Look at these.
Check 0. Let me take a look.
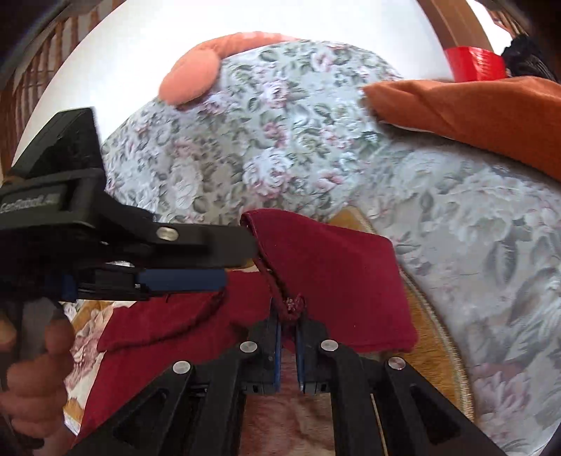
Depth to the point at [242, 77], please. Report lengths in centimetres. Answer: 44.6 cm
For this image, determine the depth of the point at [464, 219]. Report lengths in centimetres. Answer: 17.3 cm
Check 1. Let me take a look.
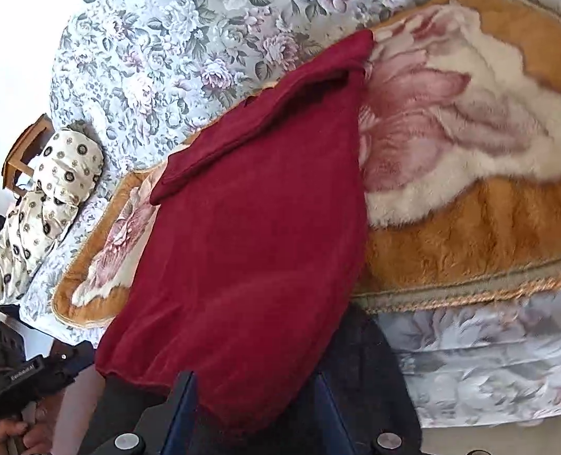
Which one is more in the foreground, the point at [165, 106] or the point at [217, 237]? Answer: the point at [217, 237]
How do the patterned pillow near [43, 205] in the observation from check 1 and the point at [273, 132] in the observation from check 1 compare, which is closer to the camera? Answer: the point at [273, 132] in the observation from check 1
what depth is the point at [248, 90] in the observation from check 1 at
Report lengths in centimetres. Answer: 66.4 cm
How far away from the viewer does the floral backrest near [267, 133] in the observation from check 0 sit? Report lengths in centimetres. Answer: 48.6 cm
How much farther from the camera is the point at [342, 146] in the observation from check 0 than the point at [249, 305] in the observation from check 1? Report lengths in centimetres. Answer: 26.9 cm
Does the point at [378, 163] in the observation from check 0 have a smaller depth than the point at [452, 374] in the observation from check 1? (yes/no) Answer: no
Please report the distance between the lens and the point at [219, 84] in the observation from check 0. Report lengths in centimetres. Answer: 45.6 cm
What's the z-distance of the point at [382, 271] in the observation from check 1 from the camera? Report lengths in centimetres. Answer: 20.1 cm
